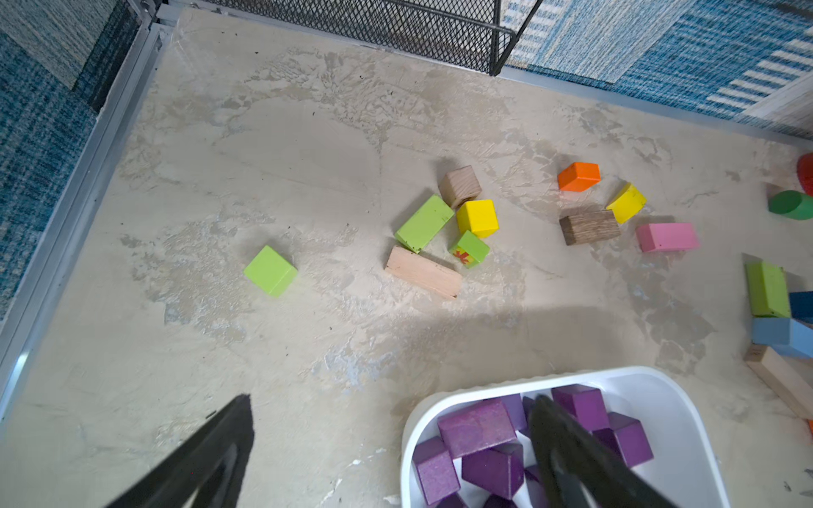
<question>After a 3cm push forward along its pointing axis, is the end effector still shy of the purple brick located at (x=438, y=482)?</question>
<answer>yes</answer>
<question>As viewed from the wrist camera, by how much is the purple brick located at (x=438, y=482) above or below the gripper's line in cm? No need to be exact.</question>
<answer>down 17cm</answer>
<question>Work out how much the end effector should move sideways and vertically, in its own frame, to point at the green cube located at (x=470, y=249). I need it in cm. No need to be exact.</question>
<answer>right 7cm; down 4cm</answer>
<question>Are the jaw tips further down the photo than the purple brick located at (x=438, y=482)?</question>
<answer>no</answer>
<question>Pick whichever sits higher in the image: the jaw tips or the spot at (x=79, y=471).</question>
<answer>the jaw tips</answer>
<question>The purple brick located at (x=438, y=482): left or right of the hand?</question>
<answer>right</answer>
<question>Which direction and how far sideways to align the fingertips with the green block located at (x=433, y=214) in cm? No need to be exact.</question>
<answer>right 4cm</answer>
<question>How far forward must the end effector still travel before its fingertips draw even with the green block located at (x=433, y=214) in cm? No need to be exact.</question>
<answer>21cm</answer>
